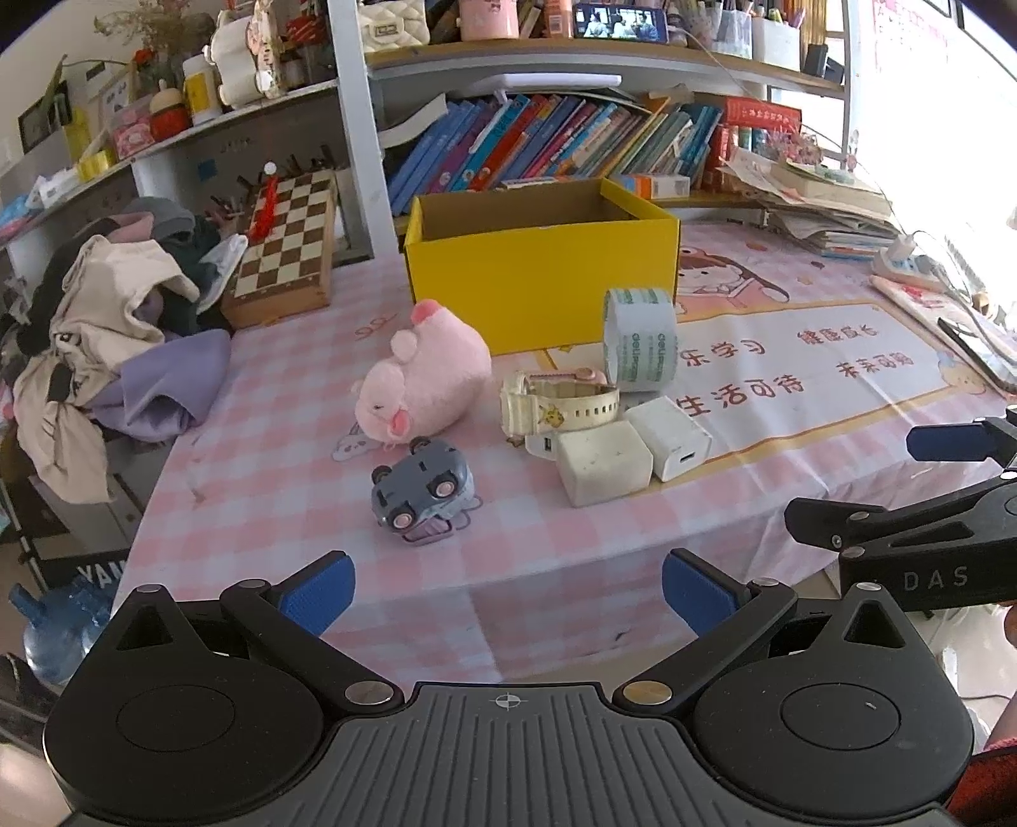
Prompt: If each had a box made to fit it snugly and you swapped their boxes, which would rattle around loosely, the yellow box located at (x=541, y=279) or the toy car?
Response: the toy car

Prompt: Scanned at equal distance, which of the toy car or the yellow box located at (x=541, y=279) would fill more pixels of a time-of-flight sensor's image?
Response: the yellow box

